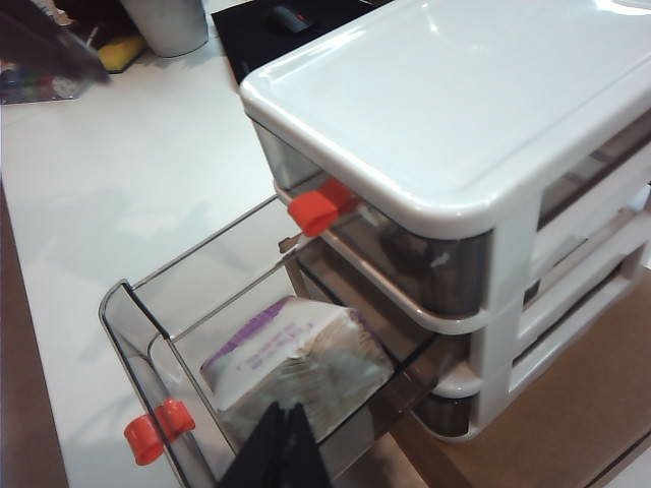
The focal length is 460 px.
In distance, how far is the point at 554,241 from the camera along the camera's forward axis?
0.552ft

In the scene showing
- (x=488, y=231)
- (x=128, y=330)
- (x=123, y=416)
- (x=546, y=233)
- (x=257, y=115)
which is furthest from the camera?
(x=123, y=416)

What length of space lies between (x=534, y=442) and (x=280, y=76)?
207 mm

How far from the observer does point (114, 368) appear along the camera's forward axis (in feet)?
1.360

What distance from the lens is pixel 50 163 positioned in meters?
0.694

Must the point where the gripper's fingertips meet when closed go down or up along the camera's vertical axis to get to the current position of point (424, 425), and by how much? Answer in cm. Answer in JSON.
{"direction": "down", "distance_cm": 5.5}

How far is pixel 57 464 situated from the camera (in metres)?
0.365

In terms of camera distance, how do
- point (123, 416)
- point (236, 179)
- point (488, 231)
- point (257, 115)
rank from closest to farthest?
point (488, 231) → point (257, 115) → point (123, 416) → point (236, 179)

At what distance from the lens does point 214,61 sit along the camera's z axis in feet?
2.775

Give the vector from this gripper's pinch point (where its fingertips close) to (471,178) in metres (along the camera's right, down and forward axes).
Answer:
(0.049, -0.055, 0.035)

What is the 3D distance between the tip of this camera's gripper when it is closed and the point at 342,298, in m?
0.144

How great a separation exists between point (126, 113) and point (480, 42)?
714mm

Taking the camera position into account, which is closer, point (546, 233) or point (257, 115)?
point (546, 233)

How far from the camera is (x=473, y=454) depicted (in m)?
0.226

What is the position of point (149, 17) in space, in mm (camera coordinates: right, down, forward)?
(-327, -403, 834)

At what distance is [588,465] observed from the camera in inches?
8.49

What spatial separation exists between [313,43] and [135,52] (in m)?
0.844

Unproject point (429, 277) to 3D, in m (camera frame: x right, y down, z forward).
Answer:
(0.033, 0.012, 0.154)

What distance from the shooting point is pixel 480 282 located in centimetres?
14.9

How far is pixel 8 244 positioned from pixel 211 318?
47.3cm

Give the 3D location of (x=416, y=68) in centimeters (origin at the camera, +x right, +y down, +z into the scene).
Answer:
(3.3, -6.8, 18.1)

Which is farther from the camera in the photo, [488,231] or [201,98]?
[201,98]

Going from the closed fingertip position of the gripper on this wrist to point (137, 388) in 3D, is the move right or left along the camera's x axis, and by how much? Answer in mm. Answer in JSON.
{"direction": "left", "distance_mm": 66}

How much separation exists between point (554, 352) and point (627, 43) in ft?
0.492

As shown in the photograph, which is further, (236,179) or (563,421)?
(236,179)

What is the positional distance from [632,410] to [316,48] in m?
0.230

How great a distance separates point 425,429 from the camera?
0.775 ft
